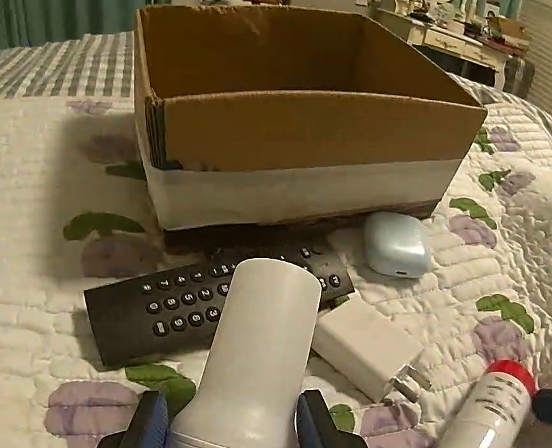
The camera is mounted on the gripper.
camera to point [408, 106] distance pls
20.4 centimetres.
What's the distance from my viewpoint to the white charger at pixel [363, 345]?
18.9 centimetres.
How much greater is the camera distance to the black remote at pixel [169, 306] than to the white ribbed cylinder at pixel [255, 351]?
7.9 centimetres.
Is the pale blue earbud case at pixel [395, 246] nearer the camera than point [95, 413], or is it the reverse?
Point [95, 413].
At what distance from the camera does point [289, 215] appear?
23.6 centimetres.
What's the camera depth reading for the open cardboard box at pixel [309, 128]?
19.3 centimetres.
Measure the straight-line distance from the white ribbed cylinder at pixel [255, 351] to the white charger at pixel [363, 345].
10.5 centimetres.
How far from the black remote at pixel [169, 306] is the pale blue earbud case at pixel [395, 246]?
14.8 centimetres.
